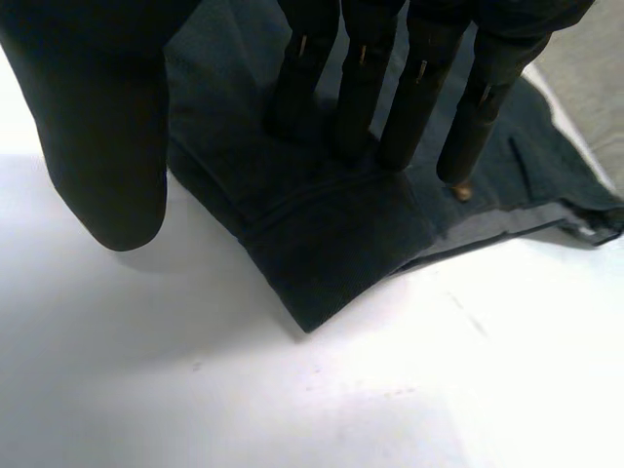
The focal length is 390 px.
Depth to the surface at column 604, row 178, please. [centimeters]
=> Approximately 56.6 cm.
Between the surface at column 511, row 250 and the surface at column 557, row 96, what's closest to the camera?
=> The surface at column 511, row 250.
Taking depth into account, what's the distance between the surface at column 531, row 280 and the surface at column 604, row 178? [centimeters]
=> Approximately 31.6 cm.
